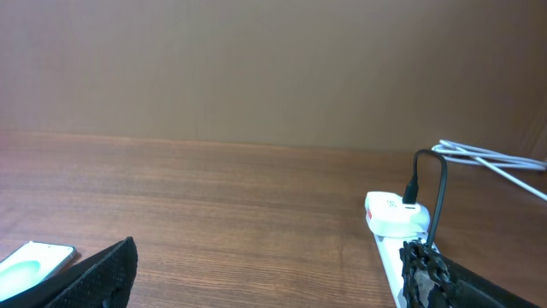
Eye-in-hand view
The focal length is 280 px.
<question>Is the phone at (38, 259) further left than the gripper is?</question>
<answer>yes</answer>
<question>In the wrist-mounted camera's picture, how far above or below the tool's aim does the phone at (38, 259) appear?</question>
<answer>down: 17.0 centimeters</answer>
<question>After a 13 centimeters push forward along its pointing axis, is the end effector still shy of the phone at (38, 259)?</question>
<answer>yes</answer>
